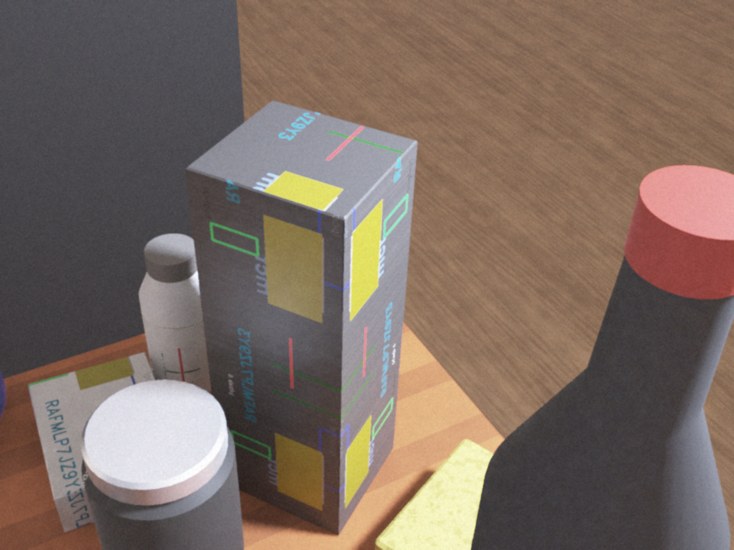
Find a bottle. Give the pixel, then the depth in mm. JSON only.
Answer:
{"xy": [173, 312], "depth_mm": 503}

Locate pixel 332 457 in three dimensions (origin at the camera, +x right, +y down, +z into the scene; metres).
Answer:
(-0.017, 0.091, 0.435)

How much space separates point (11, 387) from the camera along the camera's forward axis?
55.2cm

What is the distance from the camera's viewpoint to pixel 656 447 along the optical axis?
228 mm

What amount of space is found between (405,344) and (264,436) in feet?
0.545

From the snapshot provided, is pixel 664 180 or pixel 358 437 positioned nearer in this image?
pixel 664 180

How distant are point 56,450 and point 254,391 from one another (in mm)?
128

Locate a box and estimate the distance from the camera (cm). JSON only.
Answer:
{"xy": [304, 301], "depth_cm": 37.8}

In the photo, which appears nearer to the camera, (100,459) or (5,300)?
(100,459)

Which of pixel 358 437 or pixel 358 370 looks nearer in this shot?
pixel 358 370

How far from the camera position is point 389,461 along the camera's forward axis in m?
0.516

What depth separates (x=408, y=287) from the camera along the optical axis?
188.8 cm

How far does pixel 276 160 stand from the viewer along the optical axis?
37.2 centimetres

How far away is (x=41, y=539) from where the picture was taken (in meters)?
0.467

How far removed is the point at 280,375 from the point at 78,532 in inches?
6.20

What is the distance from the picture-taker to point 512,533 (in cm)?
25.6

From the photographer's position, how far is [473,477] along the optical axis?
46.5cm

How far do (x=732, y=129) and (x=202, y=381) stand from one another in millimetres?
2297

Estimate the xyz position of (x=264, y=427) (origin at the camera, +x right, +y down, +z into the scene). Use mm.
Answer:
(-53, 79, 448)
